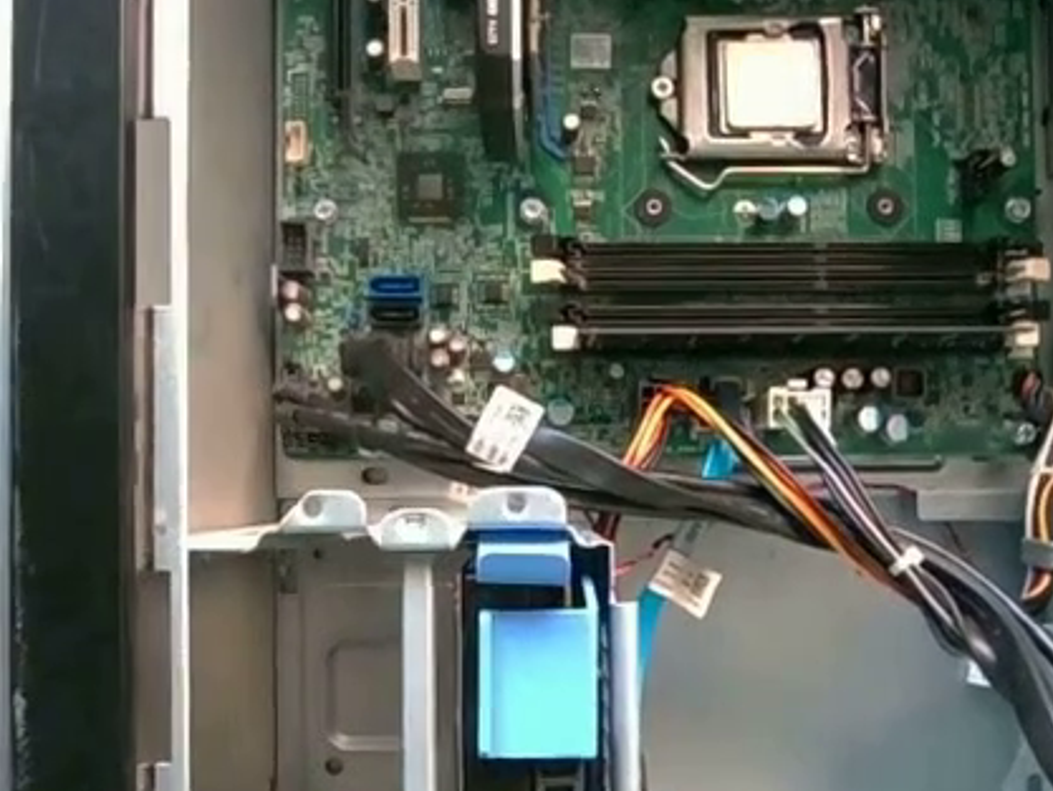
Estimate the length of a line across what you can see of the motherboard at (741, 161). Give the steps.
Real size ≈ 24.2 cm
Endpoints: (281, 161), (1036, 161)
Apparent size = 1036 - 281 = 755 px
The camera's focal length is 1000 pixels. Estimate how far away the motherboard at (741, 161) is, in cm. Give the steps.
Distance from the camera = focal length × real size / apparent size = 1000 × 24.2 / 755 = 32.1 cm
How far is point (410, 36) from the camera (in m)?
0.306
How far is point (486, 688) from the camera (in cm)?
17.4
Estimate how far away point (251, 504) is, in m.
0.286
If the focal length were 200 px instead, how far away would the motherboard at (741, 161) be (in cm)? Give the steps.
Distance from the camera = focal length × real size / apparent size = 200 × 24.2 / 755 = 6.4 cm
